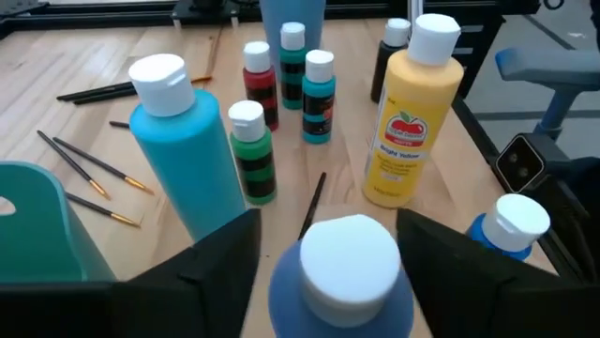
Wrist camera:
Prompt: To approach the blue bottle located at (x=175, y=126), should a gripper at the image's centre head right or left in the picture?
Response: left

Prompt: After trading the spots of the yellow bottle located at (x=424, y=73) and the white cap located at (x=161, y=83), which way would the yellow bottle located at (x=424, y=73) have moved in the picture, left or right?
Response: left

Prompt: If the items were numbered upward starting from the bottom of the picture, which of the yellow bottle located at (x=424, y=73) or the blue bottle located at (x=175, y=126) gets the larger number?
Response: the yellow bottle

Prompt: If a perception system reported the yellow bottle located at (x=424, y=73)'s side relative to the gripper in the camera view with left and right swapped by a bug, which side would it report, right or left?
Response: left

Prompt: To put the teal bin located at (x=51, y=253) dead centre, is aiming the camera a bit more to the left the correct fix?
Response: yes

